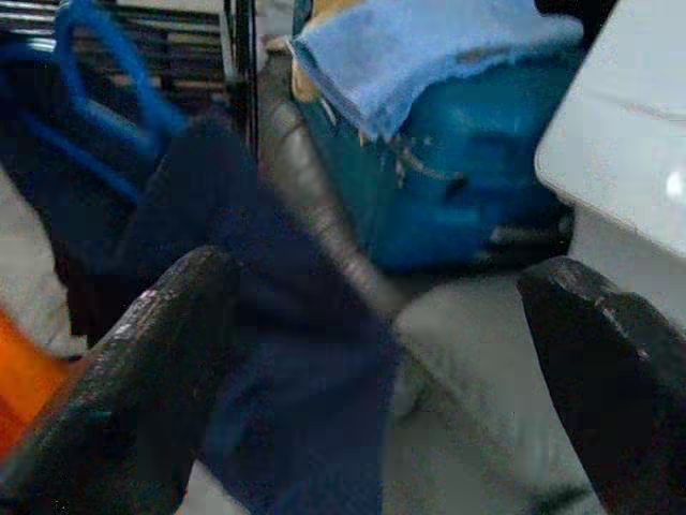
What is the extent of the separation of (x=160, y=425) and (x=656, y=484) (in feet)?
0.24

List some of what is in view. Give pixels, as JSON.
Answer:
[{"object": "dark navy garment", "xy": [267, 322]}]

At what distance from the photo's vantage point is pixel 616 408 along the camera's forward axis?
6.9cm

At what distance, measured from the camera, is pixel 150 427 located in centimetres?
6.3

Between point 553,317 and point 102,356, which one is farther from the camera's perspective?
point 553,317

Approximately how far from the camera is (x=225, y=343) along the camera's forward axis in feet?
0.31

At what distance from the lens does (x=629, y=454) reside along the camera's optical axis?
0.07m

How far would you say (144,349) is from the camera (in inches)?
2.48

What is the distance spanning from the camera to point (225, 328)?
93mm

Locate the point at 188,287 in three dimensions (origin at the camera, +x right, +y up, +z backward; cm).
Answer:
(-2.7, -0.6, -7.8)

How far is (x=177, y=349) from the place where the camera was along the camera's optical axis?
6.7 centimetres

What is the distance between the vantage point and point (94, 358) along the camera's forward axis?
63 millimetres

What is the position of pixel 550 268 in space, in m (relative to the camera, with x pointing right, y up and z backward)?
(0.044, -0.003, -0.092)

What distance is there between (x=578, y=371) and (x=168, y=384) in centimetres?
7.0

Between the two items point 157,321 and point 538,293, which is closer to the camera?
point 157,321

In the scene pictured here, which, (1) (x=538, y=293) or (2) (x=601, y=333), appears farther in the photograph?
(1) (x=538, y=293)

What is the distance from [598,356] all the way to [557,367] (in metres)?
0.01
